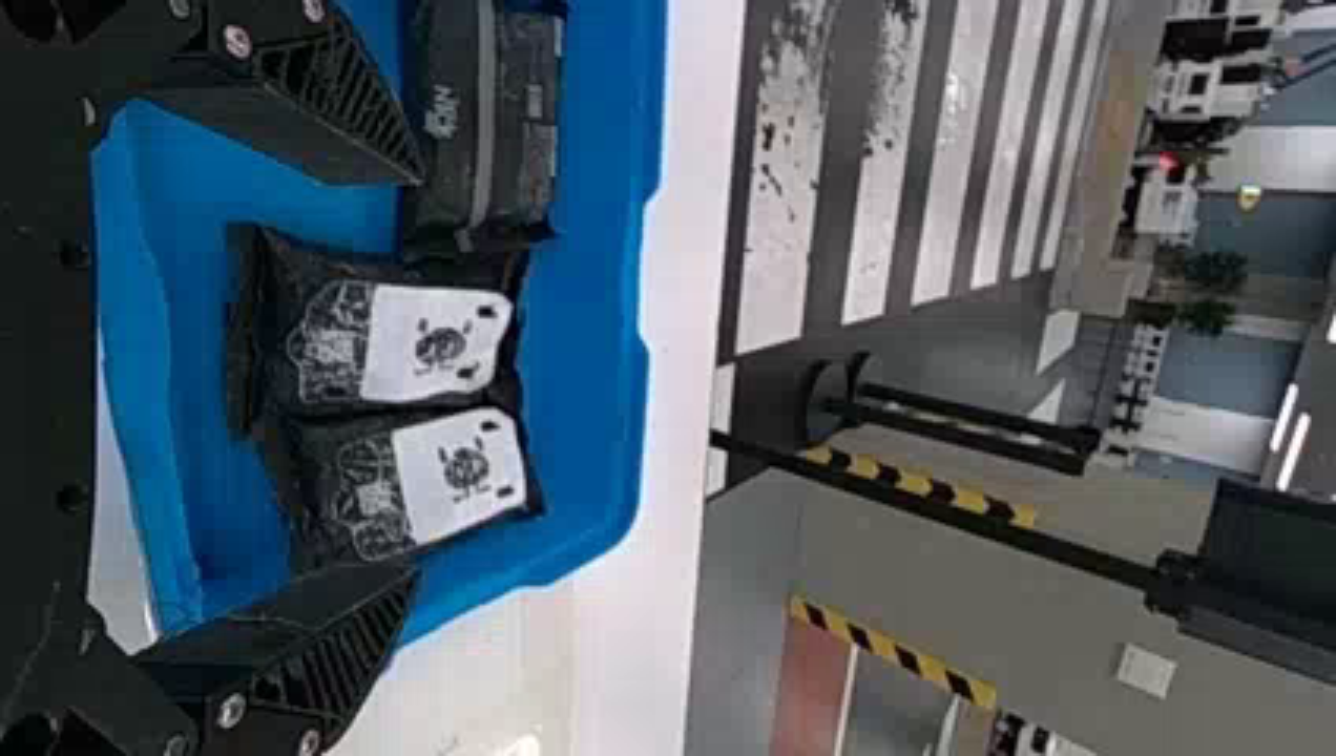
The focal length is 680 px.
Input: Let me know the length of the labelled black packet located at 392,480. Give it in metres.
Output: about 0.118 m
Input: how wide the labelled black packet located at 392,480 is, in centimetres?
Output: about 6.4 cm
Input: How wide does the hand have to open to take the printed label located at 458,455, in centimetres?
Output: about 6.3 cm
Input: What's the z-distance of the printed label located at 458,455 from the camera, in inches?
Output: about 13.3 in
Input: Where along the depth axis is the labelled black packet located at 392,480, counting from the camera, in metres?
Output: about 0.315 m
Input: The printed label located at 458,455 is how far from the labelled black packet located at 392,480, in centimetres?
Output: about 3.4 cm
